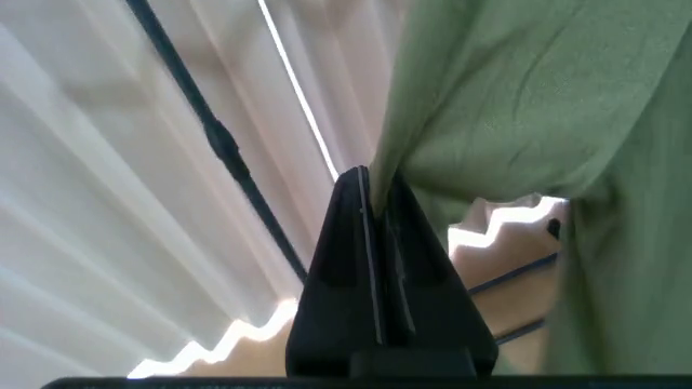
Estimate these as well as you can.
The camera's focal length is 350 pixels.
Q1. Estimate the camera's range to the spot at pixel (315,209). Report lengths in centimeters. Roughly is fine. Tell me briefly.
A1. The spot at pixel (315,209) sits about 94 cm away.

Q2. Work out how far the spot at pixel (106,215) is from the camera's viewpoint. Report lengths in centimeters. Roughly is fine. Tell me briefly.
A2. About 81 cm from the camera.

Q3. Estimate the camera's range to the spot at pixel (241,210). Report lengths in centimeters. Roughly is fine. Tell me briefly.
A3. Approximately 85 cm.

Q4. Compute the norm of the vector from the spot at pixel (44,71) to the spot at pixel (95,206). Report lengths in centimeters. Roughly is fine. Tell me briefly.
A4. It's about 32 cm.

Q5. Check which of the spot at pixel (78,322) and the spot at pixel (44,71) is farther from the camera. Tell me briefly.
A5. The more distant is the spot at pixel (78,322).

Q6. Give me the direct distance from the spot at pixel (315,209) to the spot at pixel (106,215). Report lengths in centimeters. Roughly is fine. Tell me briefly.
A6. 49 cm

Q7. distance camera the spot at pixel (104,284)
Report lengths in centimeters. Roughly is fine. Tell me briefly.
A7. 89 cm, roughly.

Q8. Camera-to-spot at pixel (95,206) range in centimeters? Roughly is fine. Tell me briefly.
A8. That's 79 cm.

